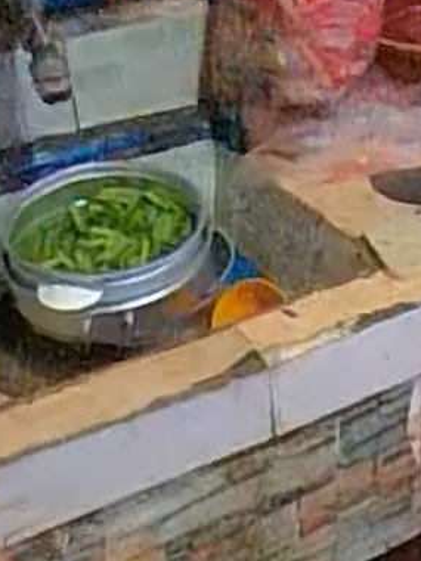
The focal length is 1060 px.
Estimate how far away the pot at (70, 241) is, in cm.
121.2
